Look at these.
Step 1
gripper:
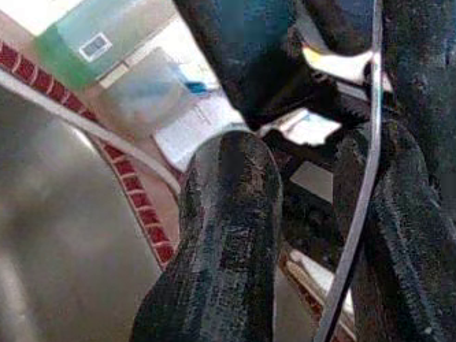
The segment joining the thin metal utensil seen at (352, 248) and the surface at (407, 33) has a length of 4.0 cm.
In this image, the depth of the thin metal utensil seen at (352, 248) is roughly 7.8 cm.
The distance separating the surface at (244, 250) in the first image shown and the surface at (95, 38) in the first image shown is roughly 45.8 cm.
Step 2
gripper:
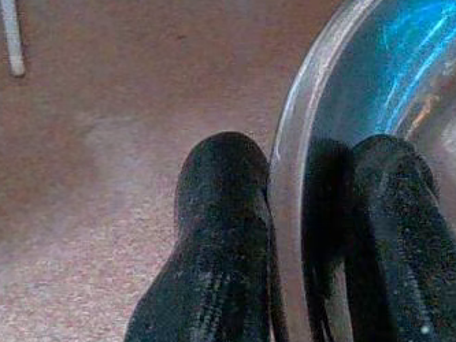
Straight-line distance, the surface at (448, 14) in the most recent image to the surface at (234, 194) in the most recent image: 7.9 cm.
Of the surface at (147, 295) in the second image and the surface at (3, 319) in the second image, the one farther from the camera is the surface at (3, 319) in the second image.
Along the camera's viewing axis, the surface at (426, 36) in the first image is 9.2 cm out.
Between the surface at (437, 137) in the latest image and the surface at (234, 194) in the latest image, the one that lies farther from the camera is the surface at (437, 137) in the latest image.
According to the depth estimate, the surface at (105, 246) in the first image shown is 49.3 cm from the camera.
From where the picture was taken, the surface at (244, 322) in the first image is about 6.1 cm away.
